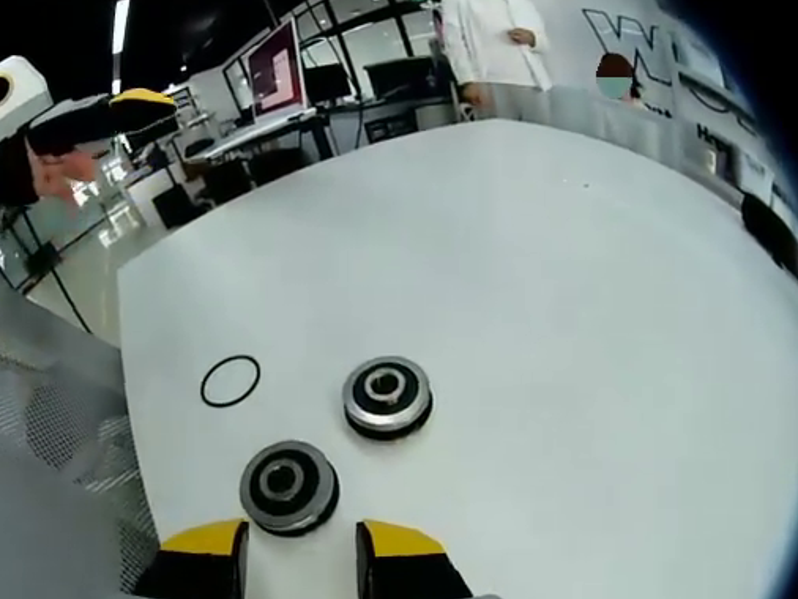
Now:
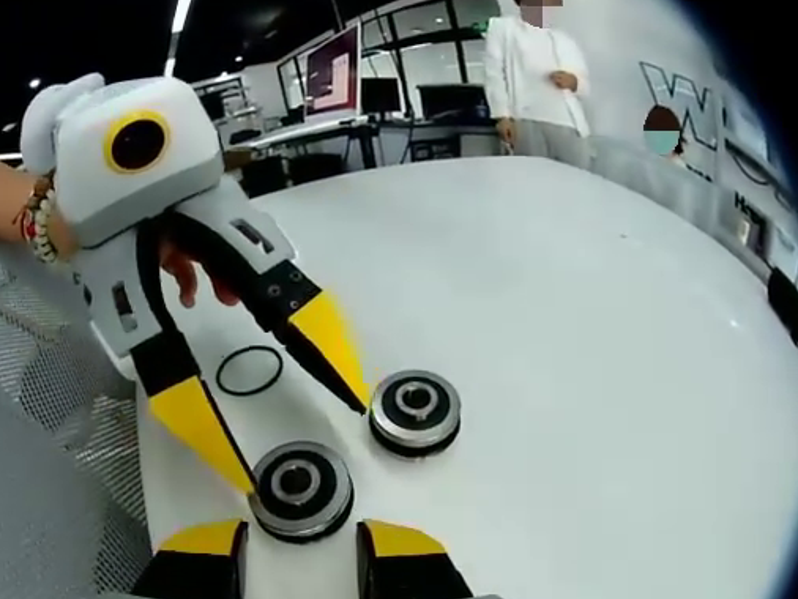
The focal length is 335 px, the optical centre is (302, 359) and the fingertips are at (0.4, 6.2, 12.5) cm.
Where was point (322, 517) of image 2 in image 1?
[309, 509]
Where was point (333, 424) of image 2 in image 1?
[311, 420]
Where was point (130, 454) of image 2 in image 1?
[135, 476]
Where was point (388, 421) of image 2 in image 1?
[361, 410]
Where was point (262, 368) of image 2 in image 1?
[242, 376]
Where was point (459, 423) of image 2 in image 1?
[431, 401]
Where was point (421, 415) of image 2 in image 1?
[392, 399]
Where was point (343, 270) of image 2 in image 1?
[307, 266]
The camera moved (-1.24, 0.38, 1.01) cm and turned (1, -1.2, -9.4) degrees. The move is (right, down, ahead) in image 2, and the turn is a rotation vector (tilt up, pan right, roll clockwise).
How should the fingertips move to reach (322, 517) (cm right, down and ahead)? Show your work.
In image 1: (309, 509)
Lens distortion: too large to triangulate
Depth ≈ 11.5 cm
Right of the camera ≈ 0.7 cm
Down from the camera ≈ 5.9 cm
From the fingertips = (right, down, depth) - fingertips = (0.7, 5.9, 11.5) - (0.4, 6.2, 12.5) = (0.3, -0.3, -1.0) cm
Between the fingers? yes
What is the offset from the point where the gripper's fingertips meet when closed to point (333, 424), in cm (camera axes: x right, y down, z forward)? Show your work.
In image 1: (311, 420)
Lens distortion: small
Corrected for the turn = (311, 420) rotated by (-1, 1.2, 9.4) degrees = (307, 427)
Shift in x = 307 - 333 = -26 px
Pixels from centre = 307 - 302 = 5 px
Depth = (focal length × move right - pixels from centre × move ahead) / shift = (335 × (-1.24) - 5 × 1.01) / (-26) = (-415.4 - 5.05) / (-26) = -420.45 / (-26) = 16.2 cm
Right of the camera = (x - centre x) × depth / focal length = (333 - 302) × 16.2 / 335 = 1.5 cm
Down from the camera = (y - centre y) × depth / focal length = (424 - 359) × 16.2 / 335 = 3.1 cm
From the fingertips = (right, down, depth) - fingertips = (1.5, 3.1, 16.2) - (0.4, 6.2, 12.5) = (1.1, -3.1, 3.7) cm
Between the fingers? no
